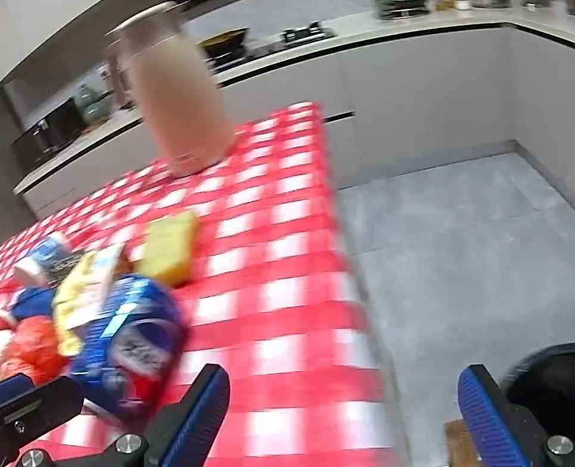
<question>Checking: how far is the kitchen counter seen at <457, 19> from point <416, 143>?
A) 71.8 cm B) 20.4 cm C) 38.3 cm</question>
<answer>A</answer>
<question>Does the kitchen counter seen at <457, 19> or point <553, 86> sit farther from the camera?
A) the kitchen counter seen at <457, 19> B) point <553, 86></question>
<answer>A</answer>
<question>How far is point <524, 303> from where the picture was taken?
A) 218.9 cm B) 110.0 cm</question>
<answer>B</answer>
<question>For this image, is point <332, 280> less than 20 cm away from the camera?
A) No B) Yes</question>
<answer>A</answer>
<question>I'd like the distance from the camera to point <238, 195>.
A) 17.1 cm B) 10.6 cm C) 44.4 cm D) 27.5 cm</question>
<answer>C</answer>
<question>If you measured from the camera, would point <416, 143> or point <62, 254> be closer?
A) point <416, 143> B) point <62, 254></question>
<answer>B</answer>
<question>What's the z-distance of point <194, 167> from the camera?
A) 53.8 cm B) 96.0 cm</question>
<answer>A</answer>
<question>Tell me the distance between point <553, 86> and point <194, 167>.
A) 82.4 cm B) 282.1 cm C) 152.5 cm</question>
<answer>C</answer>
